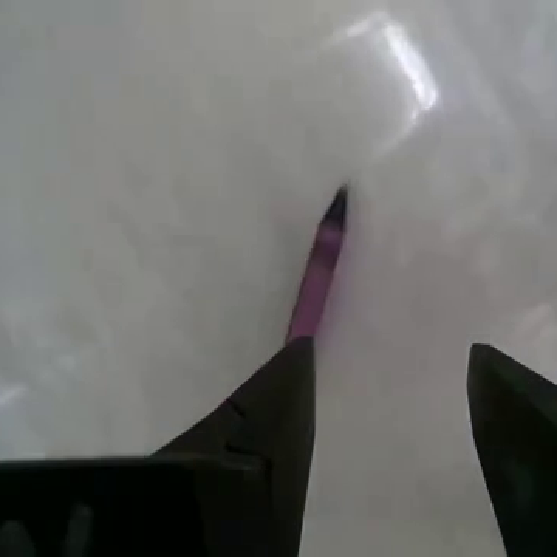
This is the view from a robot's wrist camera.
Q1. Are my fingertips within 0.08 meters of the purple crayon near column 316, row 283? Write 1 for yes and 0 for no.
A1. 1

